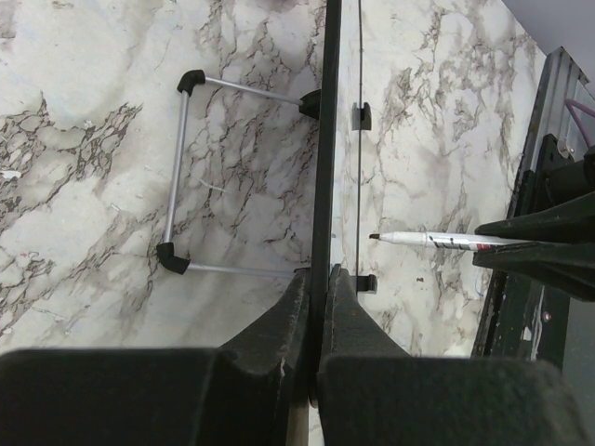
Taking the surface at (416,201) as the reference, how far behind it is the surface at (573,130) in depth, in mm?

203 millimetres.

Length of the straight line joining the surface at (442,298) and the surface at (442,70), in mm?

289 millimetres.

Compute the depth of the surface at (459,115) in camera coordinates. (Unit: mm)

485 millimetres.

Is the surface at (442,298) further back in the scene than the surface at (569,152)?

No.

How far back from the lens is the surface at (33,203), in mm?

259 millimetres.

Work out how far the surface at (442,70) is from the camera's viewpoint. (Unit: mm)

491 millimetres.

